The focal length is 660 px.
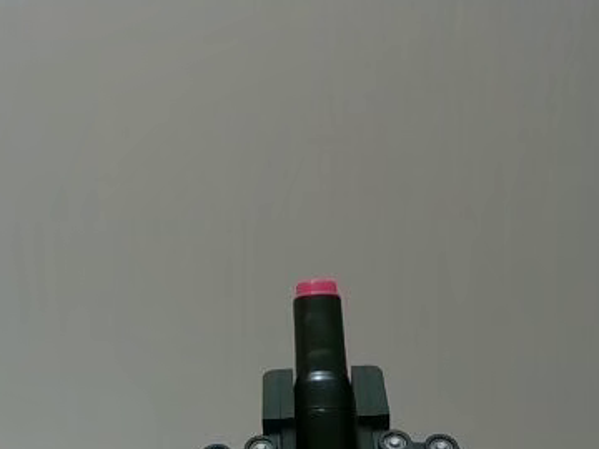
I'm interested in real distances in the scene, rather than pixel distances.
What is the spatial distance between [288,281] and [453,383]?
0.086 m

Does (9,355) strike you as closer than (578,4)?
No

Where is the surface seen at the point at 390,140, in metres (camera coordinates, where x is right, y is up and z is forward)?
(0.039, 0.036, 0.280)

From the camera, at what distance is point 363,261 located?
293 mm

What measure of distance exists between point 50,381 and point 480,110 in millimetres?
259

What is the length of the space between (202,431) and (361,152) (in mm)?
161

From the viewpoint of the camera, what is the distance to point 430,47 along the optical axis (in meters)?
0.269

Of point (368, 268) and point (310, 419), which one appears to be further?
point (368, 268)

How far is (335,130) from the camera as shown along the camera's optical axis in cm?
28.7

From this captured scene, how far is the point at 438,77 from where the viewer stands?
0.270 meters

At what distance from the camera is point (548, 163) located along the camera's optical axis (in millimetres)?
263

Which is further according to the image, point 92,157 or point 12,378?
point 12,378

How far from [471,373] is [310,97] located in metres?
0.140

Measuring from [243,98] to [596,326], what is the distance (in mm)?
180

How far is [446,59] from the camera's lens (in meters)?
0.268

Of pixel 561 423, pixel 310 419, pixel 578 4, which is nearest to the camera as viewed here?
pixel 310 419

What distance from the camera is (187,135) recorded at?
307 mm

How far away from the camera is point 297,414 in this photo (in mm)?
148

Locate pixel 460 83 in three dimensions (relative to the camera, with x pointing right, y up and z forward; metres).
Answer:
(0.067, 0.058, 0.268)

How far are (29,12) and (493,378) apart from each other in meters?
0.280

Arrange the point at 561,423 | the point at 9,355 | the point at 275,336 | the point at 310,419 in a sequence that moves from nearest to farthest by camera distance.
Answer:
the point at 310,419, the point at 561,423, the point at 275,336, the point at 9,355

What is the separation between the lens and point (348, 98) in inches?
11.13

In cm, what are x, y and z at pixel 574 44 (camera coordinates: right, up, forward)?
(10.9, 7.1, 25.3)
